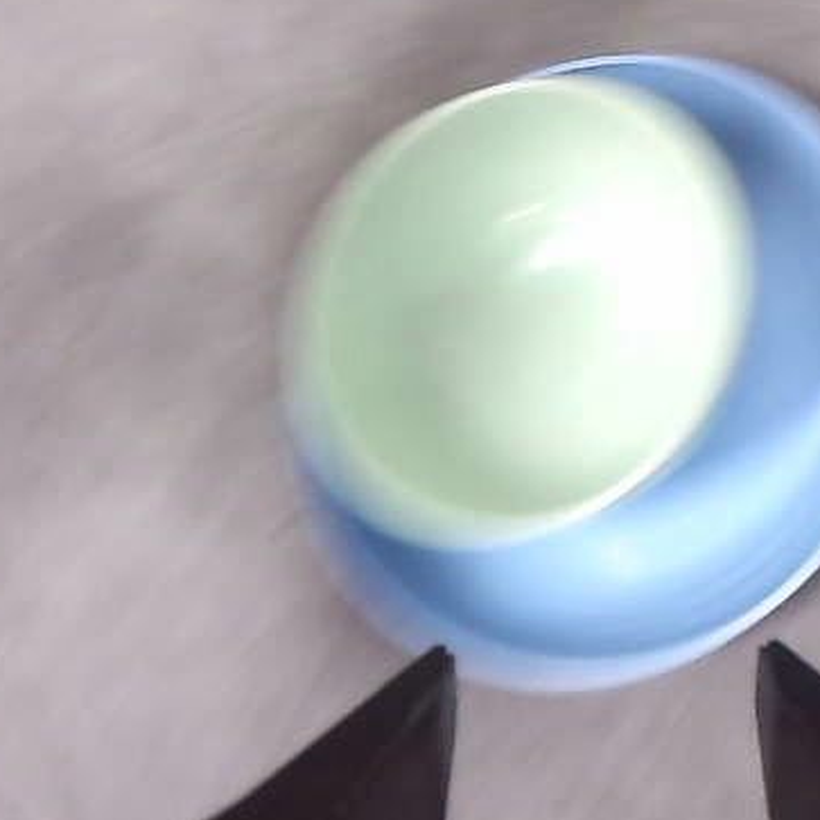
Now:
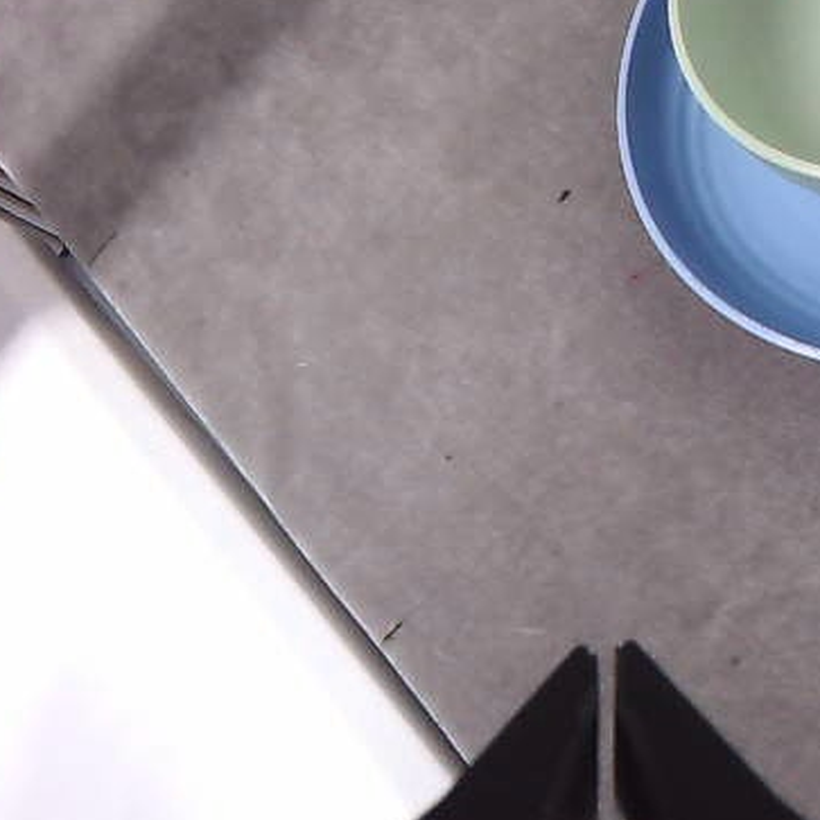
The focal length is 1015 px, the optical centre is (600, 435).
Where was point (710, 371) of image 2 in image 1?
hidden
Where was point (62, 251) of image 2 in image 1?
out of view
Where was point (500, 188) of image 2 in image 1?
[227, 529]
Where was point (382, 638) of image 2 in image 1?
out of view
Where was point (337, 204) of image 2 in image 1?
[79, 570]
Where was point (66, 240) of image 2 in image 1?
out of view
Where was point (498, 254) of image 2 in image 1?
[235, 596]
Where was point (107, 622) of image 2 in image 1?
out of view
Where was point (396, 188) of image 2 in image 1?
[131, 545]
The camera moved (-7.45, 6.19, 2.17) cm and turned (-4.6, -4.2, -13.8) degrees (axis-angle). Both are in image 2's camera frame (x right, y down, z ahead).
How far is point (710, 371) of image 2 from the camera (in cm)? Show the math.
Same point in image 1: hidden, so can't triangulate
Depth ≈ 31.5 cm
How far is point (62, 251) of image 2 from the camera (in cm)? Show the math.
Same point in image 1: out of view, so can't triangulate
Depth ≈ 44.4 cm
